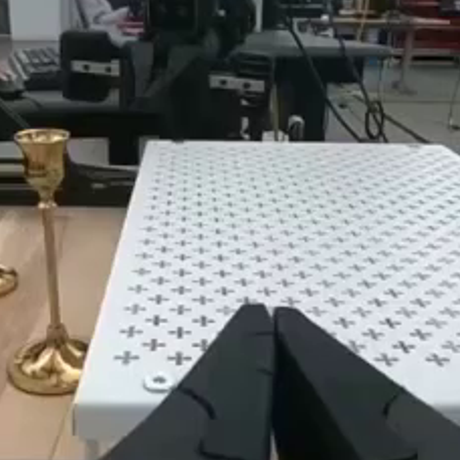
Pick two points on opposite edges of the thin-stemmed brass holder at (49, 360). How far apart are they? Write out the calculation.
True size: about 16.5 cm
Edge pixels: (46, 394), (53, 130)
Size in pixels = sqrt((53 - 46)^2 + (394 - 130)^2) = 264 px
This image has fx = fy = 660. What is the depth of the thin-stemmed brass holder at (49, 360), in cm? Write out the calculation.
Distance from the camera = focal length * true size / size in pixels = 660 * 16.5 / 264 = 41.2 cm
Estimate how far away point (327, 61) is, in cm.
113.6
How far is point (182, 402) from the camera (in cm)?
7.0
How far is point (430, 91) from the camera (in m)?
4.597
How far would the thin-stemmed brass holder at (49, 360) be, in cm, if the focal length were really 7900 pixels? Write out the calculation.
Distance from the camera = focal length * true size / size in pixels = 7900 * 16.5 / 264 = 493.8 cm
